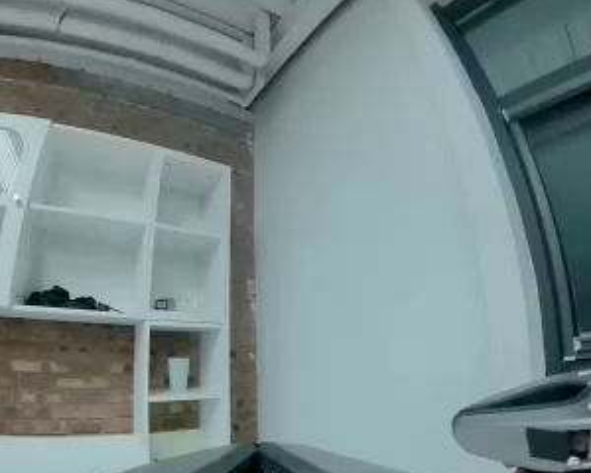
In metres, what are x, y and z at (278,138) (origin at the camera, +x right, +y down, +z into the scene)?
(-0.087, -0.544, 1.667)

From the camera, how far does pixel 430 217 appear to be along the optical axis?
35.39 inches

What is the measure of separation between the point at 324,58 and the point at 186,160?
36.56 inches

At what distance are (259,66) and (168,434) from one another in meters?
1.760

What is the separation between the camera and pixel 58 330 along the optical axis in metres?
0.888

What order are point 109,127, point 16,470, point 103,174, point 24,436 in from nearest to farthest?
1. point 16,470
2. point 24,436
3. point 103,174
4. point 109,127

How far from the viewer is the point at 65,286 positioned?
35.71 inches

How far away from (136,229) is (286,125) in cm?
101.1

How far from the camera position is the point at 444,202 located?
876mm

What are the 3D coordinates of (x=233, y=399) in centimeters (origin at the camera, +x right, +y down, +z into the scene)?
(-28.7, 76.0, 123.5)

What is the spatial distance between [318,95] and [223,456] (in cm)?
160.0

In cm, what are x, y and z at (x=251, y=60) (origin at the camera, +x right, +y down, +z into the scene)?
(-20.3, -89.3, 143.8)

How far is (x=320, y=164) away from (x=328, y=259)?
0.441m

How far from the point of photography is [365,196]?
43.84 inches

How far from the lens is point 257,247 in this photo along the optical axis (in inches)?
62.93

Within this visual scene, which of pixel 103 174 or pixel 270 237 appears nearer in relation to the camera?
pixel 103 174

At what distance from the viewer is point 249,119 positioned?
1.939 meters

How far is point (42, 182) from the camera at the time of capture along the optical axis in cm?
87.9

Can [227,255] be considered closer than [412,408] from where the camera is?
No

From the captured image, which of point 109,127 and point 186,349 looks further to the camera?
point 109,127

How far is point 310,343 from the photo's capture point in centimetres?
113.9

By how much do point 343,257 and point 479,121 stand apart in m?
0.640

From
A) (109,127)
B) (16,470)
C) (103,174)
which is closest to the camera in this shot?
(16,470)
